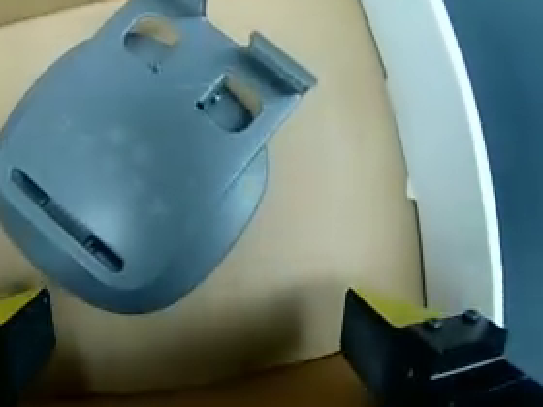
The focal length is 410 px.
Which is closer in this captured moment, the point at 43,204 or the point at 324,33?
the point at 43,204

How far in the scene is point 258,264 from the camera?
136 millimetres

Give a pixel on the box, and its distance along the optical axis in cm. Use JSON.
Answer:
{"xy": [443, 144], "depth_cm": 12.7}

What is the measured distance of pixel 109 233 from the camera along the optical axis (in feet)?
0.361

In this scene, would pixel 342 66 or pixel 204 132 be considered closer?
pixel 204 132

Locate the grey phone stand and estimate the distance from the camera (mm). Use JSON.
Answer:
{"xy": [138, 163], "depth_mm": 112}

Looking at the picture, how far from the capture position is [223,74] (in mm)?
119

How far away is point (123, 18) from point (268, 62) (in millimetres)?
48

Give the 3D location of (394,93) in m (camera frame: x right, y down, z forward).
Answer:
(0.047, -0.039, 0.143)

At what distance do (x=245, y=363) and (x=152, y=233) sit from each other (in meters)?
0.059

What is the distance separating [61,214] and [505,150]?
17.6 centimetres

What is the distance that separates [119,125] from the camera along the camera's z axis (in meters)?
0.111

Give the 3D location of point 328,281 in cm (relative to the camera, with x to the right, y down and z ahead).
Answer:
(2.1, 2.8, 14.1)

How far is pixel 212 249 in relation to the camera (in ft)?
0.413

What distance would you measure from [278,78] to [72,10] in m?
0.079

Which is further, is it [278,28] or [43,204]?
[278,28]

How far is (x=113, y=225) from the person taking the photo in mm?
110

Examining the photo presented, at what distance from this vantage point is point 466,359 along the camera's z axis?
7.3 centimetres

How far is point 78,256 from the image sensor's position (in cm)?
11.0
